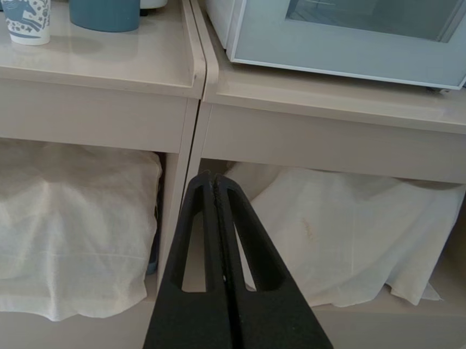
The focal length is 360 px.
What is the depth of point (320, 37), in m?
0.501
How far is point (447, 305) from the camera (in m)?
0.891
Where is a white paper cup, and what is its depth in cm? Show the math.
Location: (25, 33)
Edge pixels: (6, 22), (49, 22)
Size in the image = 49 - 6 = 43 px
Real size ~ 5.4 cm
Distance from the camera = focal length * real size / size in the image = 360 * 5.4 / 43 = 45.2 cm
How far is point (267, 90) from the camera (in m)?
0.485
